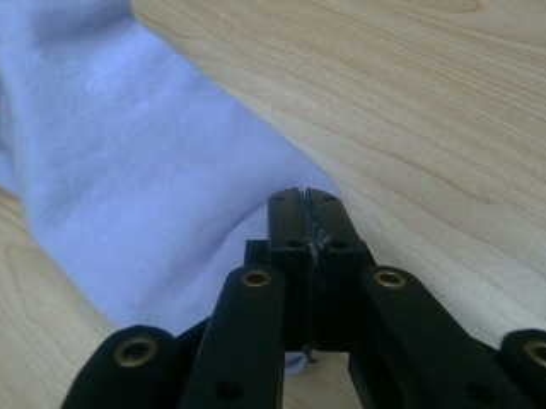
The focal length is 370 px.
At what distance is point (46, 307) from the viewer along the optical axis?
0.140 metres

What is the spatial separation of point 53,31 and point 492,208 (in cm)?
17.1

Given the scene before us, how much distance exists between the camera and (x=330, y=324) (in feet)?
0.256

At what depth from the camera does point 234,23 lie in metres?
0.191

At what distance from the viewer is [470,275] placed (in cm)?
13.6

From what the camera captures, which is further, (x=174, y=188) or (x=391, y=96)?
(x=391, y=96)

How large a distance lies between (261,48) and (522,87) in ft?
0.394

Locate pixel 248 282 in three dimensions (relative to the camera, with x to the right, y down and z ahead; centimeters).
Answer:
(-0.5, 1.5, 7.1)

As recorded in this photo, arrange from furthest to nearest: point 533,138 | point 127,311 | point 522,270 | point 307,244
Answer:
point 533,138
point 522,270
point 127,311
point 307,244

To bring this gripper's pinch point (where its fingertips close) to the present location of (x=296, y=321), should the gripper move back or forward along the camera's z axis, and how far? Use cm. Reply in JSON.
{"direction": "back", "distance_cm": 3.5}

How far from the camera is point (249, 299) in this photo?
0.216 ft

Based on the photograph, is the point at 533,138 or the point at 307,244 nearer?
the point at 307,244

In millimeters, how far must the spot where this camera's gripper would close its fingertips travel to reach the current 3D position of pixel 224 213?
26

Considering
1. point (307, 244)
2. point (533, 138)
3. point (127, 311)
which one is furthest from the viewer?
point (533, 138)

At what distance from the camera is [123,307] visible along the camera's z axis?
4.42 inches

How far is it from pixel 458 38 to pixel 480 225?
0.311ft

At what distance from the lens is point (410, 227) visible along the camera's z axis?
0.144m

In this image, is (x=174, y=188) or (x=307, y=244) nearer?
(x=307, y=244)

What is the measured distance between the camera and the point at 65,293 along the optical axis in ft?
0.466

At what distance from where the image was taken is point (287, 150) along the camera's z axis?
0.465 ft

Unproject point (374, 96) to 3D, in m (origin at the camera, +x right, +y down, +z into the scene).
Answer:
(0.046, -0.049, 0.168)

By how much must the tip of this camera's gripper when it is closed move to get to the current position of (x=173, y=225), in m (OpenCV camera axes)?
(-0.039, 0.001, 0.009)

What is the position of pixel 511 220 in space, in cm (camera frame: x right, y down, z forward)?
(9.0, 0.6, 14.3)

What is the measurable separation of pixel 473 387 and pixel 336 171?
112mm

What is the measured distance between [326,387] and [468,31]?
0.566 feet

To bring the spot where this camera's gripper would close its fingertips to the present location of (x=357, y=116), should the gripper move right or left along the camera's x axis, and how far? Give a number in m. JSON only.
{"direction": "right", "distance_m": 0.031}

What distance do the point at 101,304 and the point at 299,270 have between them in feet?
0.241
